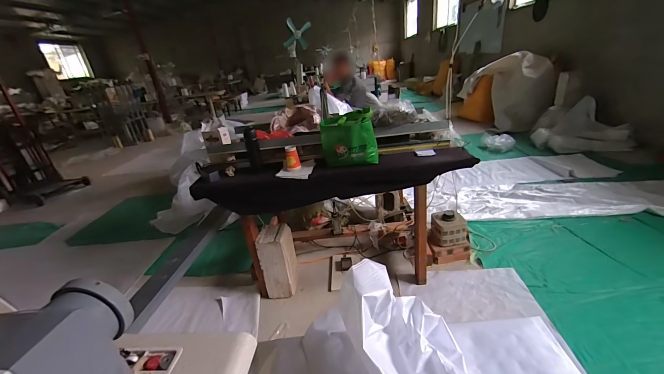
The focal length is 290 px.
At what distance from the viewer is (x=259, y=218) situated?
1.92 meters

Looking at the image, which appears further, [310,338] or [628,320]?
[628,320]

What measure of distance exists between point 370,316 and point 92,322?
20.10 inches

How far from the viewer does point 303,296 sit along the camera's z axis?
1716mm

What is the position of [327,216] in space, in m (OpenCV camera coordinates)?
(-0.033, 0.230, 2.238)

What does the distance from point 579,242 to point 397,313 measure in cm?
182.3

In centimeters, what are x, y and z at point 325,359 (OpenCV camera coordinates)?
(-1.7, 43.6, 73.0)

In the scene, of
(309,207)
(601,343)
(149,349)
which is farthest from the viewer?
(309,207)

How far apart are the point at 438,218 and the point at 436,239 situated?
15.2 cm

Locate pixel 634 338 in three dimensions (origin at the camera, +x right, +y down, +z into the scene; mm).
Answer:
(1285, 641, 1228)

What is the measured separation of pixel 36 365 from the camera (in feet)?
1.08

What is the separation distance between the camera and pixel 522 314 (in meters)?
1.43

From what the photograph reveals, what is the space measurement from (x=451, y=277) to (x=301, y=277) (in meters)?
0.92

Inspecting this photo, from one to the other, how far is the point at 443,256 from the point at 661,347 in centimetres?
92.9

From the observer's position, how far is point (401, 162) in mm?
1386

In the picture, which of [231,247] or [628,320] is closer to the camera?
[628,320]

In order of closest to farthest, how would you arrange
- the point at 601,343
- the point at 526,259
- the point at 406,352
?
the point at 406,352 < the point at 601,343 < the point at 526,259

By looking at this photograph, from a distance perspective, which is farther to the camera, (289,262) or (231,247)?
(231,247)

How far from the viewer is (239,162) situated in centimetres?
153.1

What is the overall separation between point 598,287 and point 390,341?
56.70 inches

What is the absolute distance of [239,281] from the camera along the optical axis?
1841mm

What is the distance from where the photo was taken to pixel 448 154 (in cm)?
139.9

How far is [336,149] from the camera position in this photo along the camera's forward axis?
1.31 m
